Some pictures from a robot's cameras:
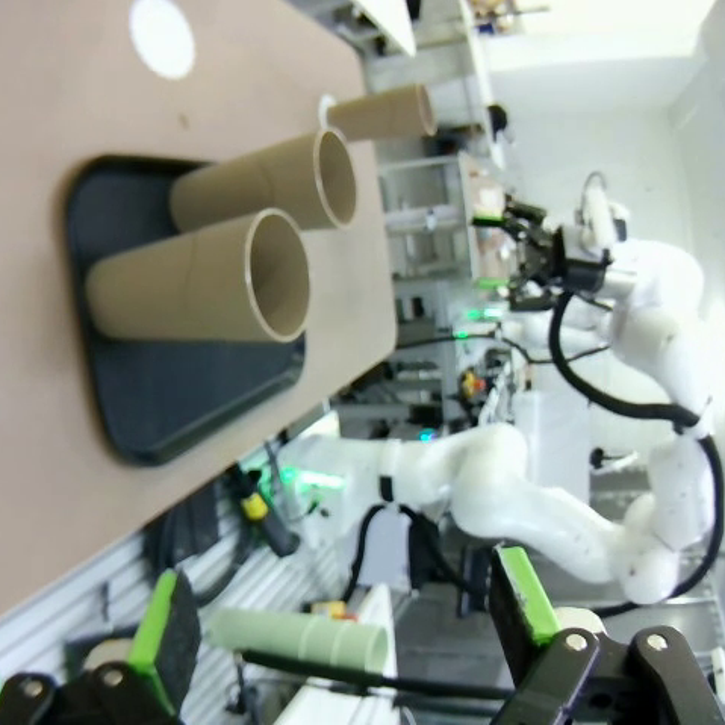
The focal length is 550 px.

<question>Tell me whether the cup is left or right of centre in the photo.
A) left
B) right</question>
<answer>A</answer>
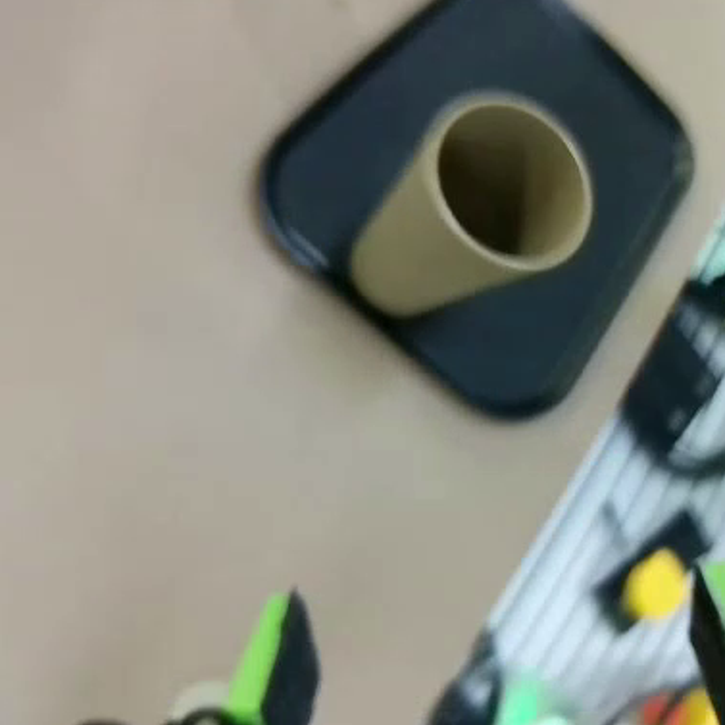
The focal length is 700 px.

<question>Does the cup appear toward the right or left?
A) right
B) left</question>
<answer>A</answer>
